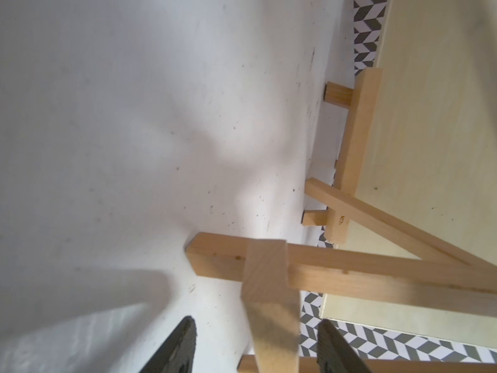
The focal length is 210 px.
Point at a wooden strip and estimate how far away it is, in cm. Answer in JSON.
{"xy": [432, 249], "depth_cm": 15.5}
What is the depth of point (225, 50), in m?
0.094
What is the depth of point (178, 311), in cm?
11.7
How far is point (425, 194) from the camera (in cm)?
27.9
